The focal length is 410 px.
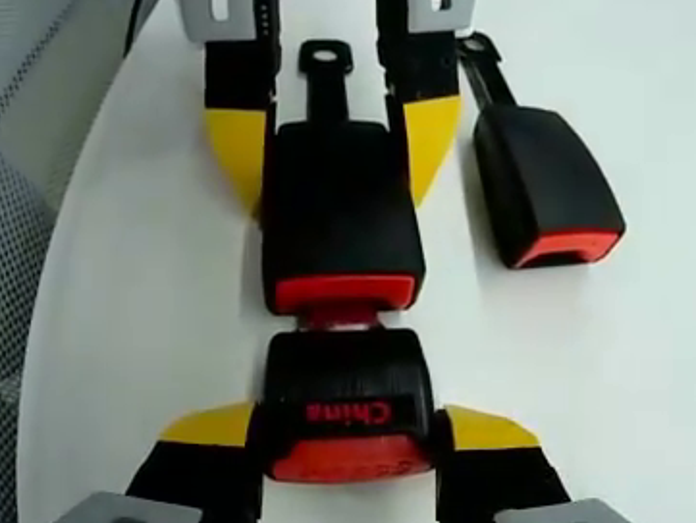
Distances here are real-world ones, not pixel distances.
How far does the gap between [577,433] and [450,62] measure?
6.01 inches

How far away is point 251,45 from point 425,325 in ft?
0.386

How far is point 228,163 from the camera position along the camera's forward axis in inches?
5.58

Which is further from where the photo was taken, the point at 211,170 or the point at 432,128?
the point at 211,170

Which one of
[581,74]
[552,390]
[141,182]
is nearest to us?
[552,390]

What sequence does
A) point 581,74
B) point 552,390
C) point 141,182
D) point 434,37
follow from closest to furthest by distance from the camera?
point 434,37, point 552,390, point 141,182, point 581,74

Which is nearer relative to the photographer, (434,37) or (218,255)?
(434,37)

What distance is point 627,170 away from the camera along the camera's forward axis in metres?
0.198

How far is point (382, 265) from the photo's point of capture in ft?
0.422

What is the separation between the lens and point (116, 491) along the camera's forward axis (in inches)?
4.55

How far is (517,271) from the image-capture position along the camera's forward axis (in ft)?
0.544

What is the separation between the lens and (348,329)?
0.443ft

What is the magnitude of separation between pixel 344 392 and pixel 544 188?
0.349ft

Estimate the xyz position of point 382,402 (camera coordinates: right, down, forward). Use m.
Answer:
(0.010, 0.041, 0.113)

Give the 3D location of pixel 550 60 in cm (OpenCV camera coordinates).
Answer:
(14.3, -13.4, 23.4)

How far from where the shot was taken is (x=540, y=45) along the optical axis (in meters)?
0.241

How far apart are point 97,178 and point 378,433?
16.5 centimetres

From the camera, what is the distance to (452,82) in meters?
0.134

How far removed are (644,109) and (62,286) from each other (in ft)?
1.214

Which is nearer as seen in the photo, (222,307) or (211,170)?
(222,307)

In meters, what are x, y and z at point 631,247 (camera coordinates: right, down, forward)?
(0.147, -0.002, 0.176)

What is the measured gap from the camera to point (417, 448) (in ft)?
0.359
